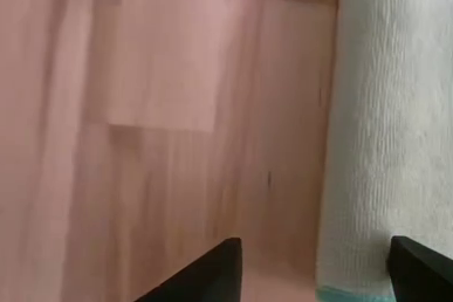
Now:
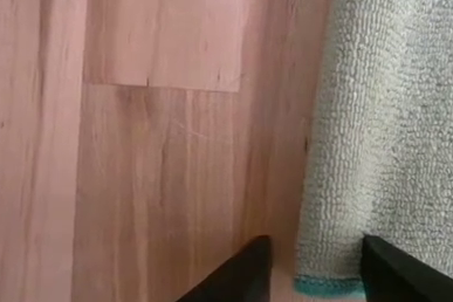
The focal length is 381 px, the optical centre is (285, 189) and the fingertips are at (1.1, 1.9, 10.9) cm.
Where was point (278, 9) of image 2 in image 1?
[246, 69]
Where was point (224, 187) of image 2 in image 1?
[198, 213]
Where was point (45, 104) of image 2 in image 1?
[46, 141]
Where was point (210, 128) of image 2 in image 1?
[188, 162]
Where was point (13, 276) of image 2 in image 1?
[10, 287]
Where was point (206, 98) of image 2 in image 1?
[185, 138]
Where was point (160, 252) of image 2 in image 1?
[141, 269]
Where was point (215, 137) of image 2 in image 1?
[192, 169]
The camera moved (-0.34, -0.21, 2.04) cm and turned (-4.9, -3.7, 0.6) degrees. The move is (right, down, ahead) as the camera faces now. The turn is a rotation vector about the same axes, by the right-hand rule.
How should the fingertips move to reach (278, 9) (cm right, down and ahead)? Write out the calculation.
Match in image 1: (246, 69)
Lens distortion: small
Corrected for the turn = (246, 69) rotated by (4.9, 3.7, -0.6) degrees = (268, 33)
Disparity in y = 33 − 9 = 24 px
Pixels from centre = 33 − 189 = -156 px
Depth = (focal length × move down − pixels from centre × move ahead) ÷ disparity = (381 × (-0.21) − (-156) × 2.04) ÷ 24 = (-80.01 − (-318.24)) ÷ 24 = 238.23 ÷ 24 = 9.9 cm
Right of the camera = (x − centre x) × depth ÷ focal length = (278 − 285) × 9.9 ÷ 381 = -0.2 cm
Down from the camera = (y − centre y) × depth ÷ focal length = (9 − 189) × 9.9 ÷ 381 = -4.7 cm
Offset = (right, down, depth) − fingertips = (-0.2, -4.7, 9.9) − (1.1, 1.9, 10.9) = (-1.3, -6.6, -1.0) cm
Would the fingertips close on that exact spot? no
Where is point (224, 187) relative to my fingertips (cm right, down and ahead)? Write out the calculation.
Match in image 1: (198, 213)
Lens distortion: small
Corrected for the turn = (198, 213) rotated by (4.9, 3.7, -0.6) degrees = (224, 181)
Disparity in y = 181 − 187 = -6 px, too small to triangulate
Depth ≈ 10.3 cm
Right of the camera = (x − centre x) × depth ÷ focal length = (224 − 285) × 10.3 ÷ 381 = -1.6 cm
Down from the camera = (y − centre y) × depth ÷ focal length = (187 − 189) × 10.3 ÷ 381 = -0.1 cm
Offset = (right, down, depth) − fingertips = (-1.6, -0.1, 10.3) − (1.1, 1.9, 10.9) = (-2.7, -2.0, -0.6) cm
Would the fingertips close on that exact spot? no
